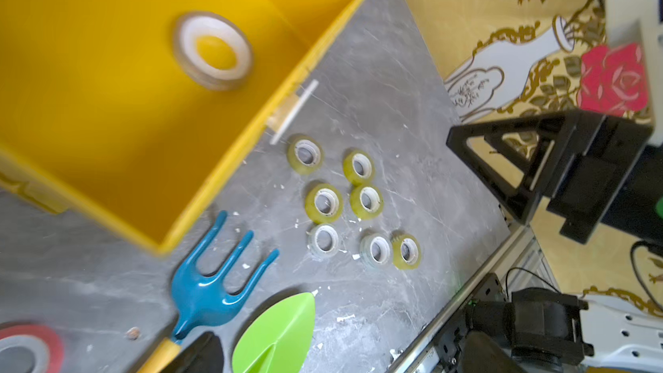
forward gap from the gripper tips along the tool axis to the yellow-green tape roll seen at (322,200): 0.263 m
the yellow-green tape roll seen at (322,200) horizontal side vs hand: Left
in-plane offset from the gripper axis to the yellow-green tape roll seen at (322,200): 0.022 m to the left and 0.083 m down
